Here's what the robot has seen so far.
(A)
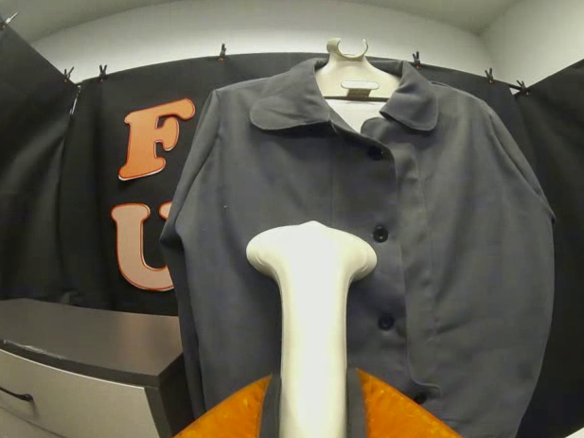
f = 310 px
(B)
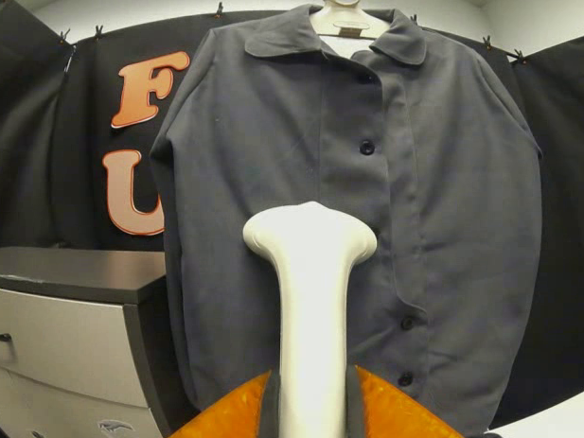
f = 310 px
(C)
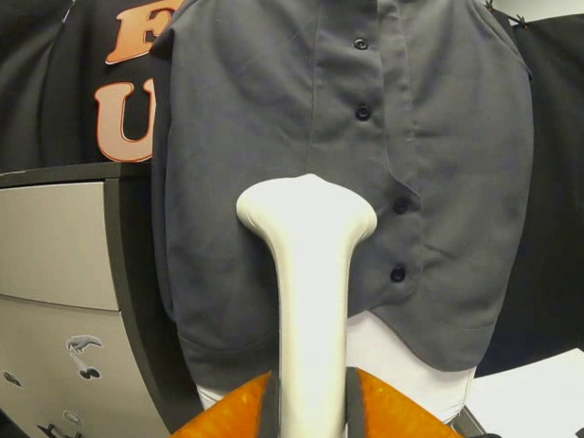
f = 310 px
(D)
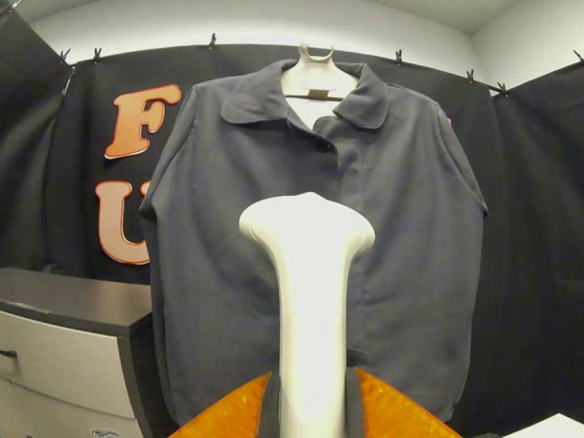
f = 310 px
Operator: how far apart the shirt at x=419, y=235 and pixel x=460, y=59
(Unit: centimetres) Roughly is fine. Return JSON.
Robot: {"value_cm": 248}
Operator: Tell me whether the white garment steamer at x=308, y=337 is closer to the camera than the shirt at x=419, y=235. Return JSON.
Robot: {"value": true}
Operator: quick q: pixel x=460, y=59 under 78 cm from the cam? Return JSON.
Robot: {"value": false}
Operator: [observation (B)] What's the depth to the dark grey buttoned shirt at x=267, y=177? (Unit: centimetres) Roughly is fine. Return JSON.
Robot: {"value_cm": 29}
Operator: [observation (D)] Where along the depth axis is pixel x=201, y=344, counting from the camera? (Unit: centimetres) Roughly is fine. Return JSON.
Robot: {"value_cm": 30}
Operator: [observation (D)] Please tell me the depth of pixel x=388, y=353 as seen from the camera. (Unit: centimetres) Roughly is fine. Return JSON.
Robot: {"value_cm": 33}
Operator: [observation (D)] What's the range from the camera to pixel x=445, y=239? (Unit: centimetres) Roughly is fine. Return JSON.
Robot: {"value_cm": 36}
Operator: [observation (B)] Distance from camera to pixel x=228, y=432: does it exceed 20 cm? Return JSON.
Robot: {"value": false}
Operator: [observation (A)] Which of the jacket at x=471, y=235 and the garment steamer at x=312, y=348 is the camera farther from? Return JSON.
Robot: {"value": "jacket"}
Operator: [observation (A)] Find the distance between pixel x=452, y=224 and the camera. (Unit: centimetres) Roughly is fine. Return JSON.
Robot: {"value_cm": 30}
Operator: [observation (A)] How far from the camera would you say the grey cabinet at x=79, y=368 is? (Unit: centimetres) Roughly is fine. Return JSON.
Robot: {"value_cm": 24}
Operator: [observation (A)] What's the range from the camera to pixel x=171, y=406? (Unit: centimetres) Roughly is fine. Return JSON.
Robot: {"value_cm": 24}
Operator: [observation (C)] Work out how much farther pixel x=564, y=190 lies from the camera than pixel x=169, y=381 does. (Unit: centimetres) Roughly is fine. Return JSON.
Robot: {"value_cm": 56}
